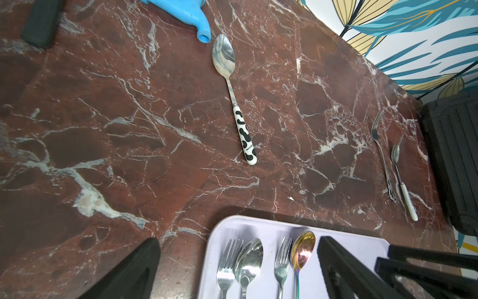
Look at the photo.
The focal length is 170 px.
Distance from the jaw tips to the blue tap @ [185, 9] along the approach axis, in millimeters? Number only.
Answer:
216
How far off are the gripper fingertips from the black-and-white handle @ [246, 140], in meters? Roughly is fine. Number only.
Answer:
0.15
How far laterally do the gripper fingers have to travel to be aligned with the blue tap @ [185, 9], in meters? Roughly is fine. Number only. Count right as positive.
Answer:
-0.07
